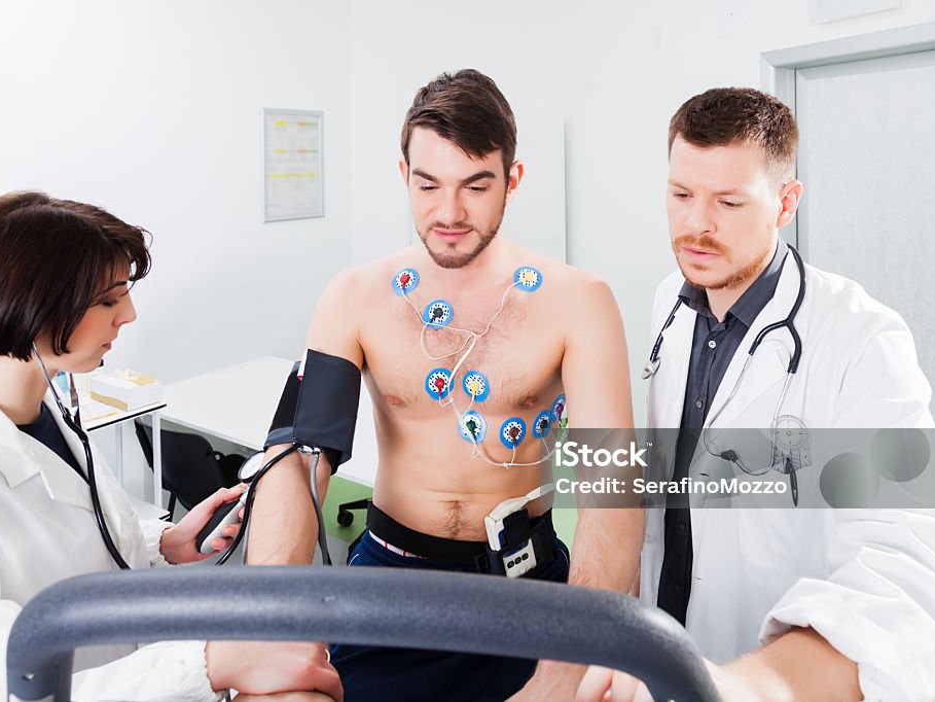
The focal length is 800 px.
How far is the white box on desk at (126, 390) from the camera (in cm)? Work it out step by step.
Endpoints: (89, 390), (163, 393)
Actual size ≈ 27.8 cm
Size in pixels = √((163 - 89)² + (393 - 390)²) = 74 px
Depth = focal length × actual size / size in pixels = 800 × 27.8 / 74 = 300.5 cm
